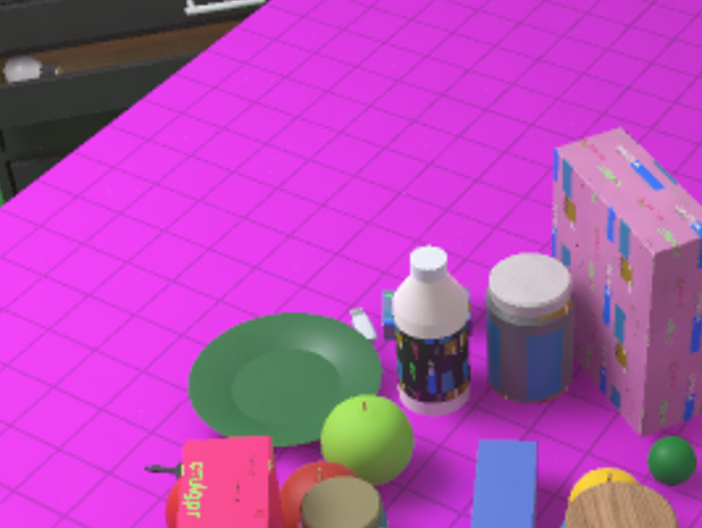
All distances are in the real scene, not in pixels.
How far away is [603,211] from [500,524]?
259mm

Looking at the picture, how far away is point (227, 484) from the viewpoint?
1.135 m

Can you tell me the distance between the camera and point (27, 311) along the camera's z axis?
154.3 centimetres

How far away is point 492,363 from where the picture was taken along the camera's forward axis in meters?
1.393

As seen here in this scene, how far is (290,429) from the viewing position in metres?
1.386

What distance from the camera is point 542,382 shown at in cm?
138.1

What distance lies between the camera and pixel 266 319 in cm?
149.0

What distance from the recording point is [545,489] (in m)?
1.326

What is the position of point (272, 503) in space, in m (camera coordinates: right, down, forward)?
(-0.055, 0.165, 1.141)

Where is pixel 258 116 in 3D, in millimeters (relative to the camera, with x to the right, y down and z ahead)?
(-96, -154, 1761)

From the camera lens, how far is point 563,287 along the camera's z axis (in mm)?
1343

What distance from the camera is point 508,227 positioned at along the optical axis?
1.592 m

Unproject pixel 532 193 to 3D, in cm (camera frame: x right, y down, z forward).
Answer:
(17.9, -7.0, 163.1)
